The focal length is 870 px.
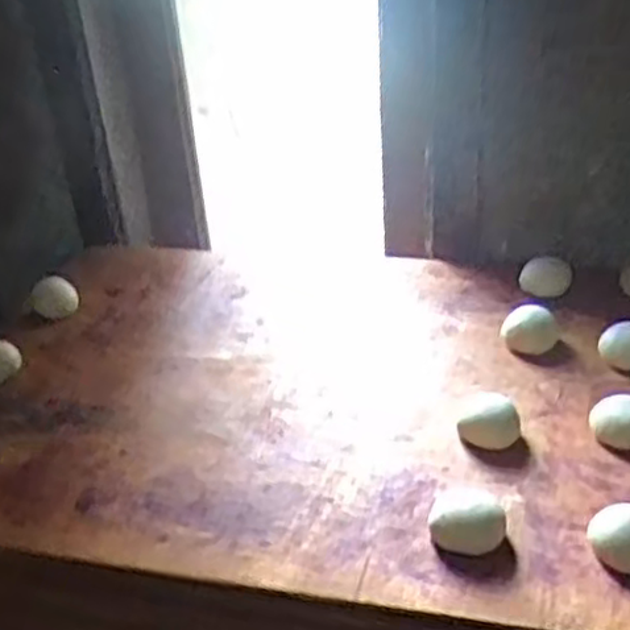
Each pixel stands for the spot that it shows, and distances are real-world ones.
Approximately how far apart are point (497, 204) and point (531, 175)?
0.179 ft

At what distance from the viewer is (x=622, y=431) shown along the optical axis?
0.610 metres

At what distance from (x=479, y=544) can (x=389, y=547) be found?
0.184 ft

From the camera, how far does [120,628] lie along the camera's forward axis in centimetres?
58.5

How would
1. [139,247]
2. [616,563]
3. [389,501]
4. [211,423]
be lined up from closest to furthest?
[616,563] < [389,501] < [211,423] < [139,247]

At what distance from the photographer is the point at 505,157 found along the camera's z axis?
0.870 m

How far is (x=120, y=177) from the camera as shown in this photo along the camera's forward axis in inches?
39.65

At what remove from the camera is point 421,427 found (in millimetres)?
653

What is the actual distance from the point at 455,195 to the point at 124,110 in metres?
0.382

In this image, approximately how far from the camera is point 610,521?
1.739ft

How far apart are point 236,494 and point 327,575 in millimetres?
101

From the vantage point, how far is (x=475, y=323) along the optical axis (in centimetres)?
77.2

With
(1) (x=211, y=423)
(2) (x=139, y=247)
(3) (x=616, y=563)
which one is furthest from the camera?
(2) (x=139, y=247)

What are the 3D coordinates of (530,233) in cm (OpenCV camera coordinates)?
(24.5, -9.1, 99.4)

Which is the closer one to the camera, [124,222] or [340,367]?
[340,367]

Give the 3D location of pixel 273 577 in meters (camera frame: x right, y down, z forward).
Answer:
(-0.026, 0.164, 0.534)

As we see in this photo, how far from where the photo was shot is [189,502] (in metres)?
0.604

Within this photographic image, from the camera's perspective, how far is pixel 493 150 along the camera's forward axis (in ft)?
2.815

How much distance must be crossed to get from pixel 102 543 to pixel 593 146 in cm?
60.2

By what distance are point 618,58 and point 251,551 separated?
0.505m

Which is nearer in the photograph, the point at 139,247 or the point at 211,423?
the point at 211,423

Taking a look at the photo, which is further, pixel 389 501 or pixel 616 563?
pixel 389 501

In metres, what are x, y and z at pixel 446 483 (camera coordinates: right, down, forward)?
(0.090, 0.116, 0.596)
